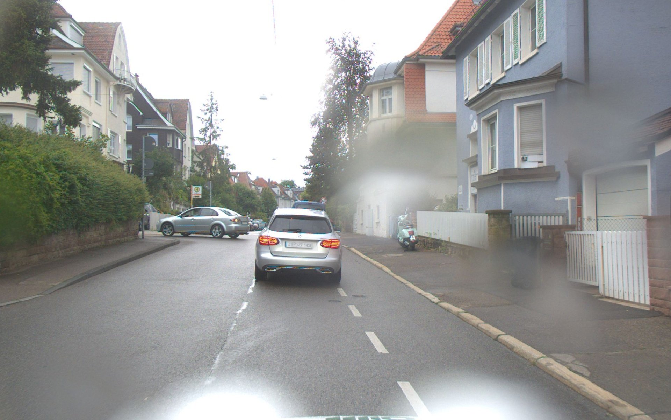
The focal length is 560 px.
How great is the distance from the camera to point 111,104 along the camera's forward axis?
140 feet

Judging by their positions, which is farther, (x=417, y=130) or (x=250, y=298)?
(x=417, y=130)

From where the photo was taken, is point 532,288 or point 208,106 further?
point 208,106

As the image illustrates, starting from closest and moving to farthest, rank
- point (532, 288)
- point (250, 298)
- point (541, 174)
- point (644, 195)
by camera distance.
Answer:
1. point (250, 298)
2. point (532, 288)
3. point (644, 195)
4. point (541, 174)

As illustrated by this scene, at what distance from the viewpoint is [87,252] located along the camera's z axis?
1532 centimetres

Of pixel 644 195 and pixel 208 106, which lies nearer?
pixel 644 195

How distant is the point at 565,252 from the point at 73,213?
11406mm

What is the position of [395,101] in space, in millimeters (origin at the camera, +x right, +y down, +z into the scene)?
(3085, -5611, 31753)

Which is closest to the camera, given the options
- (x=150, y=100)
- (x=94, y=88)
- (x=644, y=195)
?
(x=644, y=195)

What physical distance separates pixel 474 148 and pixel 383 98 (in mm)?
12220

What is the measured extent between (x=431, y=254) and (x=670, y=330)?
10.8 meters

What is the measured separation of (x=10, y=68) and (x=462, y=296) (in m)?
14.1

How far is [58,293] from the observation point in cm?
963

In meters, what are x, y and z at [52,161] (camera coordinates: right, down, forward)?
(-6.46, -0.96, 12.63)

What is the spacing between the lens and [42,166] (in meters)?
11.9

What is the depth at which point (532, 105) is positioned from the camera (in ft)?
50.0

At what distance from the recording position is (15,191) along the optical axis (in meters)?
11.2

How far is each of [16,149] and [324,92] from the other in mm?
28547

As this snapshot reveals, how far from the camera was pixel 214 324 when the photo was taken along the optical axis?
23.2 feet

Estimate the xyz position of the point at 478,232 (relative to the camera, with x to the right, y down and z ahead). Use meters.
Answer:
(3.72, 0.68, 15.22)

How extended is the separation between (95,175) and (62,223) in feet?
7.16

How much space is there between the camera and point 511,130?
1544cm

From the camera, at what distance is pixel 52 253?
43.9 ft
